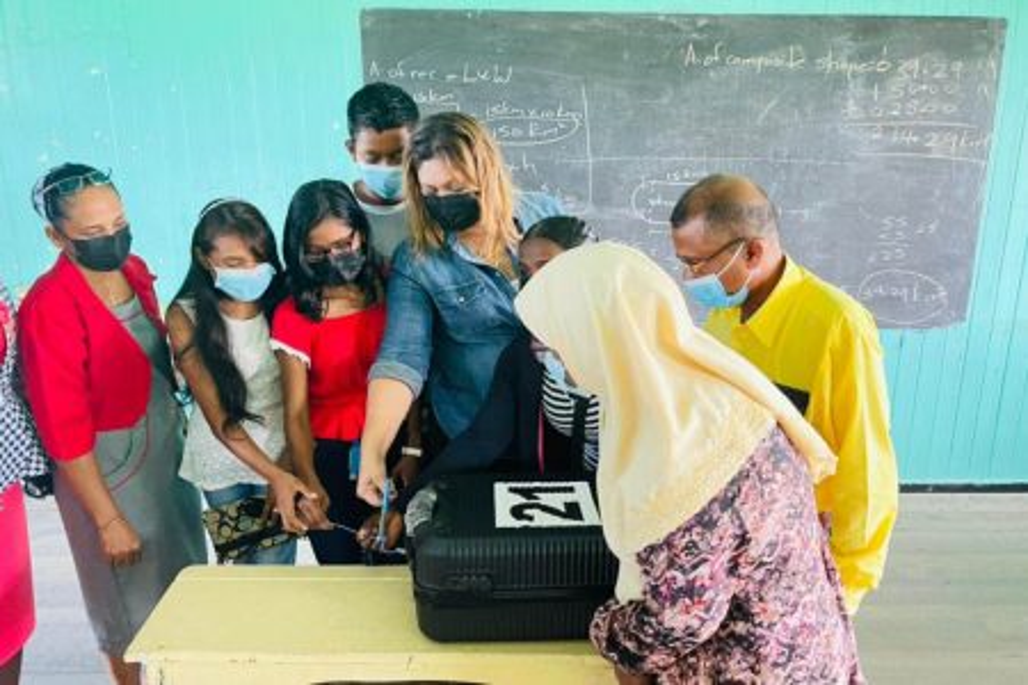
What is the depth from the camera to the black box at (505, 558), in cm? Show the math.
Edge pixels: (408, 561), (615, 561)
Physical size across the line of sight ≈ 29.1 cm
Size in pixels = 615 - 408 = 207 px
Focal length ≈ 810 px
Distance = focal length × physical size / size in pixels = 810 × 29.1 / 207 = 113.9 cm
